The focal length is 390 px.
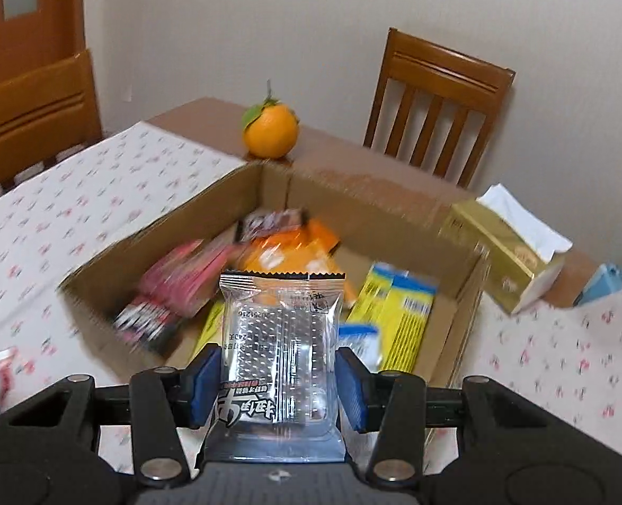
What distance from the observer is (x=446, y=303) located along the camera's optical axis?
0.375 m

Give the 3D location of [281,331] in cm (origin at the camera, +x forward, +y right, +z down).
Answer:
(14.7, -1.1, 3.0)

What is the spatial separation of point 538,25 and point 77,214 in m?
1.182

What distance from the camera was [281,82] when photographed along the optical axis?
133.7 cm

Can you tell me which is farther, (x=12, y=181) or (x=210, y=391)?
(x=12, y=181)

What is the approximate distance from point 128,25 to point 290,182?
1.697m

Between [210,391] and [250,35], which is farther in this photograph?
[250,35]

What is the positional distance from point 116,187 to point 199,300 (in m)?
0.266

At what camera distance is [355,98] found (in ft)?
4.081

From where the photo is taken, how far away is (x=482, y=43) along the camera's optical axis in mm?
954

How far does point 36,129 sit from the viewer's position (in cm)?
48.4

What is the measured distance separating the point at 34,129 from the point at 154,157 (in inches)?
8.58

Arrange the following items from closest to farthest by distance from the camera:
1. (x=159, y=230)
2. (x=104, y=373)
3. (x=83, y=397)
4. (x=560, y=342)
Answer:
(x=83, y=397)
(x=104, y=373)
(x=159, y=230)
(x=560, y=342)

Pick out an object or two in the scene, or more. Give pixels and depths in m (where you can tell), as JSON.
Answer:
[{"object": "gold tissue box", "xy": [505, 261], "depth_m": 0.381}, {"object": "clear silver snack packet", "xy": [280, 351]}]

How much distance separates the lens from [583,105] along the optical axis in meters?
0.892

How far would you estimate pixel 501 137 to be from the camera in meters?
1.081

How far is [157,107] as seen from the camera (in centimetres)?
169.5

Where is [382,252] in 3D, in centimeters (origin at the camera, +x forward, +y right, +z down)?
(39.3, 7.2, 0.0)
